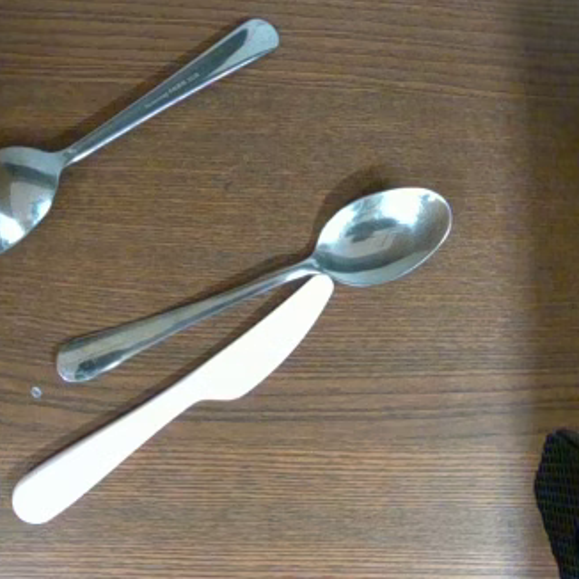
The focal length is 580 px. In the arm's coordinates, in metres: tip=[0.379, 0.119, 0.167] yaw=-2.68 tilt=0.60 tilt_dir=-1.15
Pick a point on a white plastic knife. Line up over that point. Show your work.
White plastic knife: at (126, 434)
Going straight down, the gripper lands at: (256, 385)
Offset right in the picture ≈ -0.059 m
Offset up in the picture ≈ -0.023 m
Picture right, in the arm's axes = (cos(yaw), sin(yaw)) = (cos(-2.68), sin(-2.68)) = (-0.895, -0.445)
Picture up, in the arm's axes = (-sin(yaw), cos(yaw)) = (0.445, -0.895)
Move = offset right × picture right + offset up × picture up = -0.059 × (-0.895, -0.445) + (-0.023) × (0.445, -0.895) = (0.043, 0.047) m
New position = tip + move = (0.379, 0.119) + (0.043, 0.047) = (0.422, 0.166) m
Length of the move = √(0.043² + 0.047²) = 0.064 m
Lined up before moving (within 0.02 m)? 0.064 ≥ 0.02, so no
